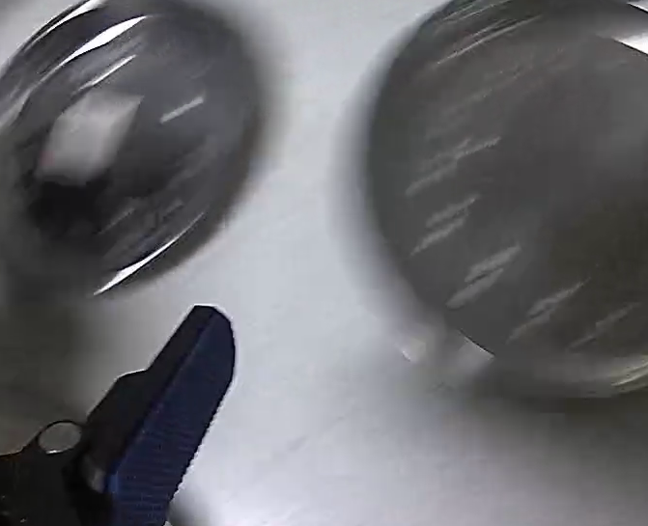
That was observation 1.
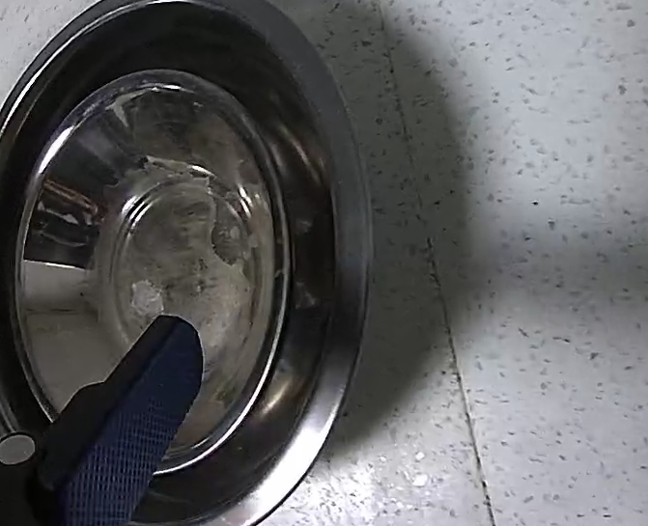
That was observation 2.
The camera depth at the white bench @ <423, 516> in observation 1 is 25.1 centimetres.
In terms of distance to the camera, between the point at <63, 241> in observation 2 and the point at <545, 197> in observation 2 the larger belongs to the point at <63, 241> in observation 2.
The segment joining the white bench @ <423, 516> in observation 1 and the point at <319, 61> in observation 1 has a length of 24.5 centimetres.
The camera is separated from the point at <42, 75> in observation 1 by 36.4 centimetres.
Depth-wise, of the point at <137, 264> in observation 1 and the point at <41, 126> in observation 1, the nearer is the point at <137, 264> in observation 1.
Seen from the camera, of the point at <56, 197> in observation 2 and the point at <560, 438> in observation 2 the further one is the point at <56, 197> in observation 2.
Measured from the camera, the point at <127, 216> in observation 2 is 15.0 centimetres away.
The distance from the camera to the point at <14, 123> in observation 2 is 14.6 centimetres.
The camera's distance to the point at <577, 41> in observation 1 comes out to 27.9 centimetres.
